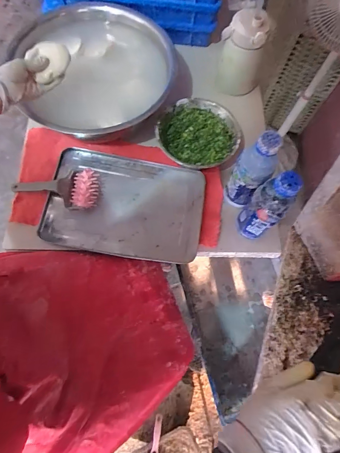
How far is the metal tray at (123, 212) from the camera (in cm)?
64.4
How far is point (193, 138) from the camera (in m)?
0.647
